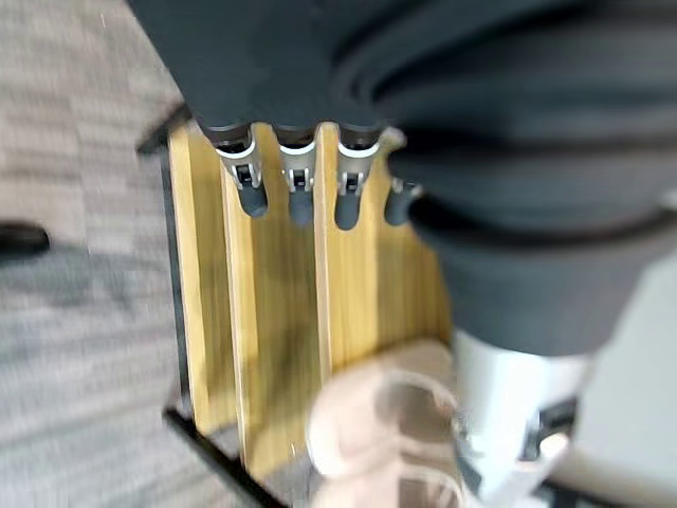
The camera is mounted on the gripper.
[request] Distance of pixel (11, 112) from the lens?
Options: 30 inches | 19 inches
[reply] 19 inches
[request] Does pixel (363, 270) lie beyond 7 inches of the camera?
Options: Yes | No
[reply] Yes
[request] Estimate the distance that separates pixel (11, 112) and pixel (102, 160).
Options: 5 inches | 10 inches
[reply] 5 inches
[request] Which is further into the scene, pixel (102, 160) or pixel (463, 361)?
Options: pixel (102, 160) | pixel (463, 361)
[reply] pixel (102, 160)
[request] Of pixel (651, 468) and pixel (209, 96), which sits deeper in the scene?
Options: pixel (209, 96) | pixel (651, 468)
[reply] pixel (651, 468)
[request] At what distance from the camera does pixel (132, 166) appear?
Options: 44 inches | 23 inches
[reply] 23 inches
